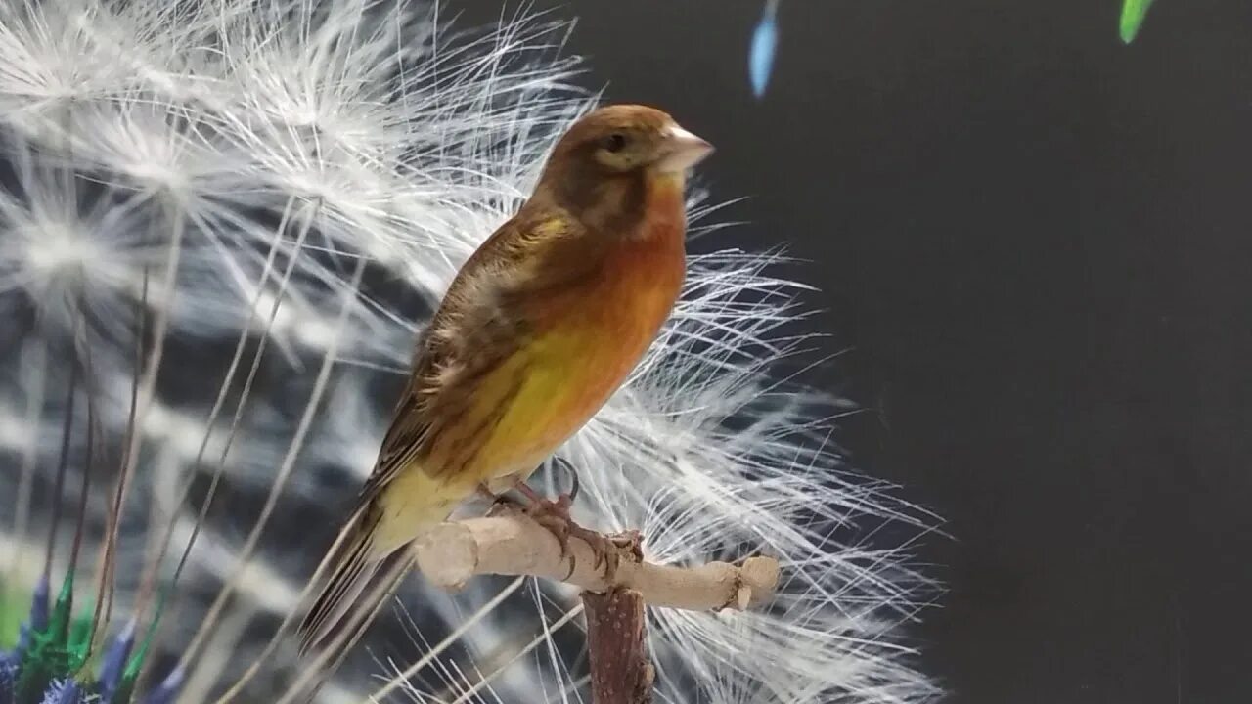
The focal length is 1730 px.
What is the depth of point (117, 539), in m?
0.39
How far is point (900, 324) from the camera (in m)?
0.41
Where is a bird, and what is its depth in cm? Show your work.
Location: (519, 348)
Edge pixels: (305, 653), (678, 123)
Span in pixels = √((678 − 305)² + (653 − 123)²) = 648 px
True span ≈ 13.0 cm
Depth = focal length × true span / span in pixels = 1730 × 13.0 / 648 = 34.7 cm
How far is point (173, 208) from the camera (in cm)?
40.1
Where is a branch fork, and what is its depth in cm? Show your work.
Location: (585, 573)
Edge pixels: (417, 543), (773, 591)
Span in pixels = √((773 − 417)² + (591 − 543)²) = 359 px
True span ≈ 7.2 cm
Depth = focal length × true span / span in pixels = 1730 × 7.2 / 359 = 34.7 cm
